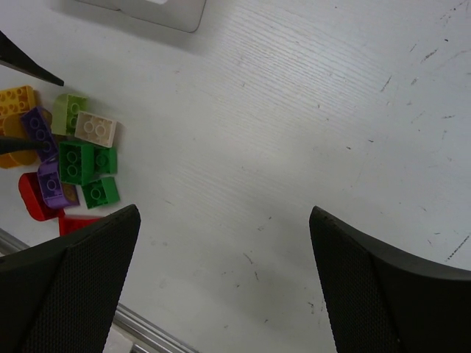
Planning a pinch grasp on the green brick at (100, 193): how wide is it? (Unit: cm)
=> 4
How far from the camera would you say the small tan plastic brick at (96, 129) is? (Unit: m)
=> 0.33
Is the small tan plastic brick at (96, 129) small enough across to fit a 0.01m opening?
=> nope
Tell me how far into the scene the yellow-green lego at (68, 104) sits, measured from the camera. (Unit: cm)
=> 33
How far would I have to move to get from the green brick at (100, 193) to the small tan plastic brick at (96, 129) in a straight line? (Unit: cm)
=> 7
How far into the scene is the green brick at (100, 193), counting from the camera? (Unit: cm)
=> 34
